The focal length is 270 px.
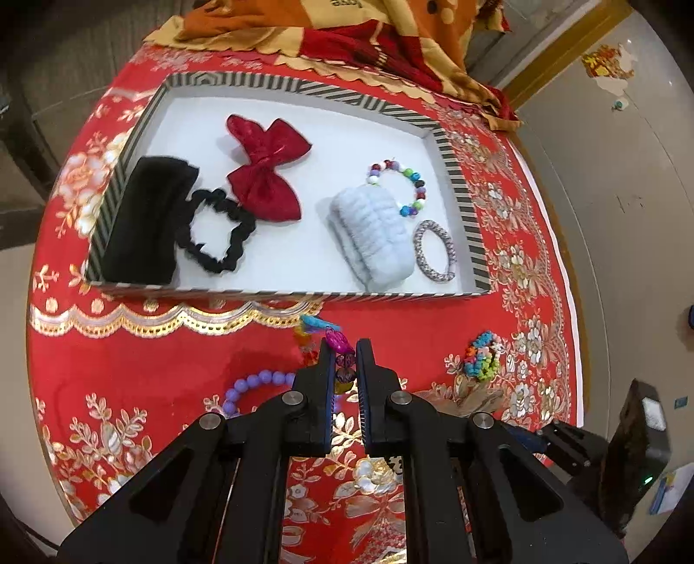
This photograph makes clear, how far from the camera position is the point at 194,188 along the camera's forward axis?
0.187m

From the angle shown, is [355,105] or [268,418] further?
[355,105]

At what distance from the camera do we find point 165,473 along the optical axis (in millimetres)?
43

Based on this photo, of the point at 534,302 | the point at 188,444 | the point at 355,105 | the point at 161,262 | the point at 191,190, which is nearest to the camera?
the point at 188,444

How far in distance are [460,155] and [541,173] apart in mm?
547

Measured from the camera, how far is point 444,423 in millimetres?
69

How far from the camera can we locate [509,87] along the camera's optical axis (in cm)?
57.5

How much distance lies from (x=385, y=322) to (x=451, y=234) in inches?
5.16

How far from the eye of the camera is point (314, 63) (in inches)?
11.31

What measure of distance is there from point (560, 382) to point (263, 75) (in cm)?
58.3

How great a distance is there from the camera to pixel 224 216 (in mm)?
191

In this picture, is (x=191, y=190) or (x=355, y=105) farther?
(x=355, y=105)

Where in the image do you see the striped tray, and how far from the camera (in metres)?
[278,295], 0.163 metres

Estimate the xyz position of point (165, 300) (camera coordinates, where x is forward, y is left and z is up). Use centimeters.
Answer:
(16.2, 12.8, -1.2)

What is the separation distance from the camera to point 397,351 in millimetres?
217

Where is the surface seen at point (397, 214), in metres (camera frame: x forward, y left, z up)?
(0.204, -0.043, 0.055)

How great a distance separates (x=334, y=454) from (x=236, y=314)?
128 mm

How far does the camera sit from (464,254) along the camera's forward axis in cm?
25.7
